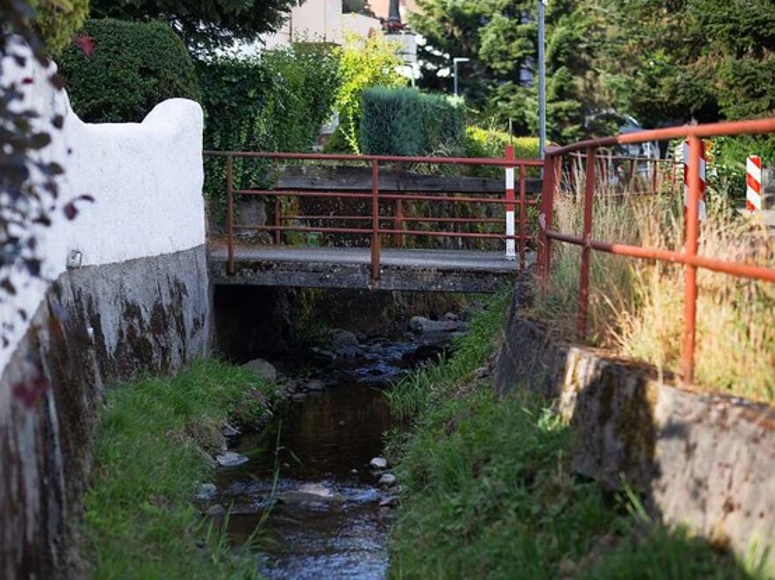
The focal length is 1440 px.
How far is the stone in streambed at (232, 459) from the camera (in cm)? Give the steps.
Edge pixels: (215, 458), (248, 458)
True size ≈ 24.9 cm
Size in pixels = 248 − 215 = 33 px
Depth = focal length × true size ÷ size in pixels = 1440 × 24.9 ÷ 33 = 1086.5 cm
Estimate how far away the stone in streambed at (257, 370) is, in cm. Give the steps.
Edge pixels: (243, 363), (276, 380)
True size ≈ 37.4 cm
Size in pixels = √((276 − 243)² + (380 − 363)²) = 37 px
Depth = focal length × true size ÷ size in pixels = 1440 × 37.4 ÷ 37 = 1455.6 cm
